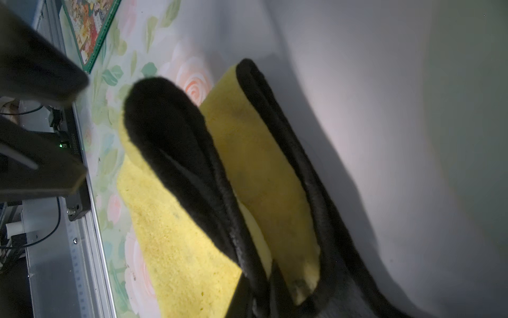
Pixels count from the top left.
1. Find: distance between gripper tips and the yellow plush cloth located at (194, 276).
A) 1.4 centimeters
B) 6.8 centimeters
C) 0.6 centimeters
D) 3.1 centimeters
B
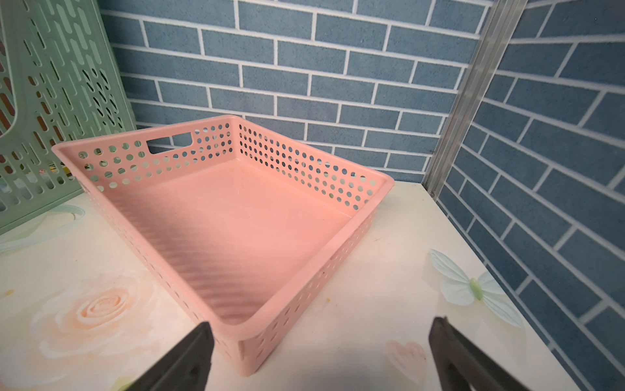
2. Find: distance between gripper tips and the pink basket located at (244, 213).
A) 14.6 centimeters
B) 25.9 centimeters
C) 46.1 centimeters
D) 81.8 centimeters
B
